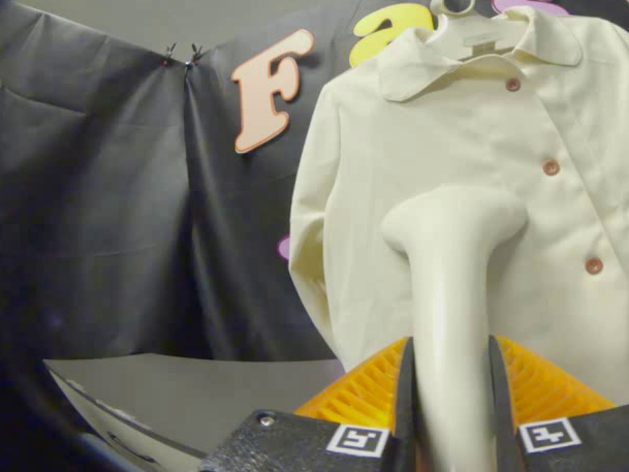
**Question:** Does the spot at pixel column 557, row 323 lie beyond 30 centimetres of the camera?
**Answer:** No

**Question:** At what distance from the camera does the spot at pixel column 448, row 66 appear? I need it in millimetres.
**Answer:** 262 millimetres

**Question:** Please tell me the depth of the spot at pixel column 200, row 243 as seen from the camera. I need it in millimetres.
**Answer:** 793 millimetres

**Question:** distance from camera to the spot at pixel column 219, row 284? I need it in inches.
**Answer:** 30.5 inches

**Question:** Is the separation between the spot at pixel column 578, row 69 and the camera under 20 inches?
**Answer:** Yes

